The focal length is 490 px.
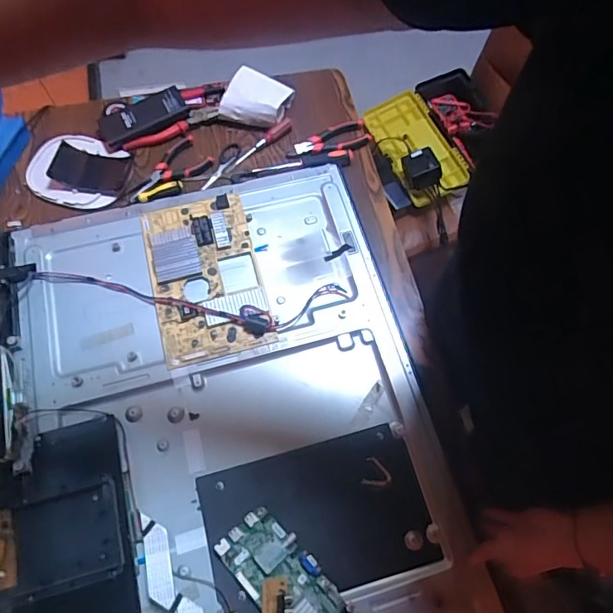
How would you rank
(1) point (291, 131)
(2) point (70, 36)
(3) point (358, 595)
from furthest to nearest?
(1) point (291, 131) → (3) point (358, 595) → (2) point (70, 36)

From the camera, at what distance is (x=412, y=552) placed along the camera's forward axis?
24.49 inches

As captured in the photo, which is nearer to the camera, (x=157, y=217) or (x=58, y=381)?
(x=58, y=381)

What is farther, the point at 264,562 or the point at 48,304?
the point at 48,304

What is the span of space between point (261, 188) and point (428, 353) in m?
0.381

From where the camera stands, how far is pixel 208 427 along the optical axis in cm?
68.0

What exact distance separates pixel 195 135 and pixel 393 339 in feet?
1.654

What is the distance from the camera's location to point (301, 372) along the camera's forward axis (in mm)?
709

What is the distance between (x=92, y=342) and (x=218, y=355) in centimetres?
19.1

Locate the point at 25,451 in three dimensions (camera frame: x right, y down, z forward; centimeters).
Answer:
(-37.3, 19.2, 64.5)

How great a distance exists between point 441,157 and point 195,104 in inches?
21.95

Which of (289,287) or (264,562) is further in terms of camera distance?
(289,287)

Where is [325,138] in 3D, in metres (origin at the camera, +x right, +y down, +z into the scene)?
(0.032, -0.292, 0.846)

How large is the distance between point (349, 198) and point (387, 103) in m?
0.454

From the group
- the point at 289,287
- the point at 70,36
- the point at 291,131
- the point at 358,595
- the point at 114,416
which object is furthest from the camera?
the point at 291,131

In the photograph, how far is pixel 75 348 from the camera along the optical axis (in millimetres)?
716

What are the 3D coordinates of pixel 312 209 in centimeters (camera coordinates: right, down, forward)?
(1.0, -15.9, 80.1)

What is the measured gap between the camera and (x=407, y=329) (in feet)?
2.453

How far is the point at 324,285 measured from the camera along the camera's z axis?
75.8 cm

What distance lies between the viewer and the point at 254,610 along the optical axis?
1.966 ft

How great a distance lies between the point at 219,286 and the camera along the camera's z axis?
0.743 m

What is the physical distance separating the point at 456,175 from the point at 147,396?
810 mm

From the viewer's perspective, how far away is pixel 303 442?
0.672 meters
